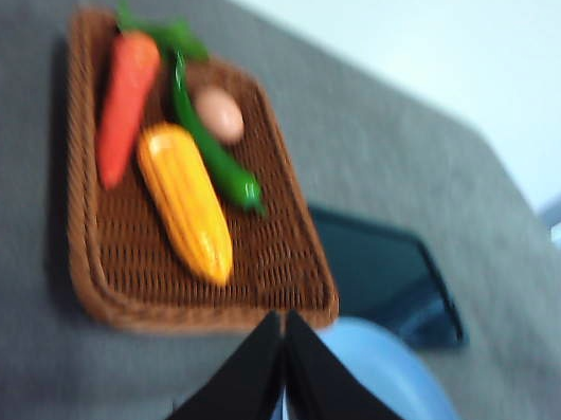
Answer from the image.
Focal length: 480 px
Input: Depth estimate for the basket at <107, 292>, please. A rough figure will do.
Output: around 0.25 m
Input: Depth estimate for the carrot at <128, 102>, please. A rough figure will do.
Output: around 0.38 m
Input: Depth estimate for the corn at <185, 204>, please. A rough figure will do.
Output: around 0.35 m
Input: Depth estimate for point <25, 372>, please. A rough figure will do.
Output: around 0.27 m
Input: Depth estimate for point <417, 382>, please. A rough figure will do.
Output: around 0.44 m
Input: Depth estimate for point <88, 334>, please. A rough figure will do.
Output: around 0.30 m
